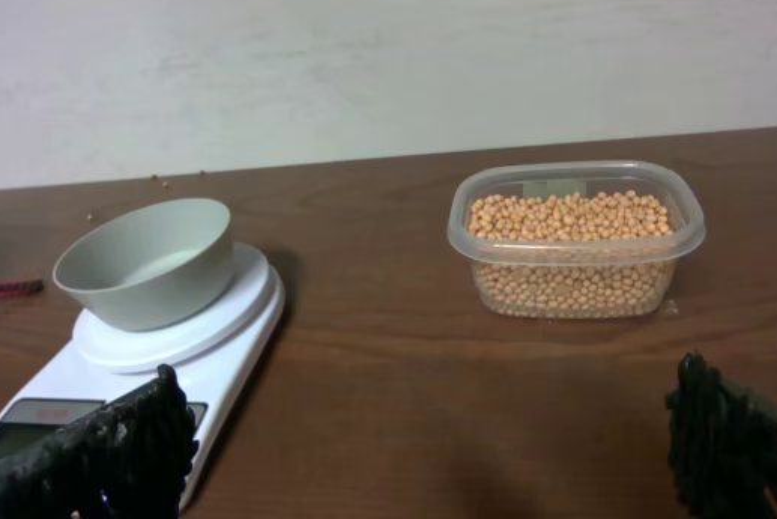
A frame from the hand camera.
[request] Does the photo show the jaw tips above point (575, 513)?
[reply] yes
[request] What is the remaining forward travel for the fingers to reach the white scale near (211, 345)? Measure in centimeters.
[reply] 19.3
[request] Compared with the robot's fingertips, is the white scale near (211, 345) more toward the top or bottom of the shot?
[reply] top
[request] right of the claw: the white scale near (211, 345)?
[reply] no
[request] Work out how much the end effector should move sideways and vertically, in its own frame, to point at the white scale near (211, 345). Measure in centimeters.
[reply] left by 14.1, then down by 12.2
